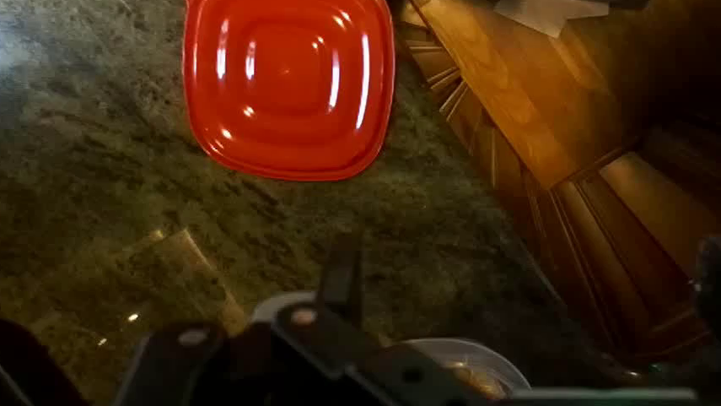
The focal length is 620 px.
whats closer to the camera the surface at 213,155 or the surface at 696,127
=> The surface at 213,155.
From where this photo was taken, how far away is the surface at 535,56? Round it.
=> ~121 cm.
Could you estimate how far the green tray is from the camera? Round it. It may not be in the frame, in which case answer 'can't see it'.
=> can't see it
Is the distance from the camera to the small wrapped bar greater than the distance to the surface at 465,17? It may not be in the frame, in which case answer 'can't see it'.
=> can't see it
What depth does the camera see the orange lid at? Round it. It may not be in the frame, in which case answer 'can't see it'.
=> ~47 cm.
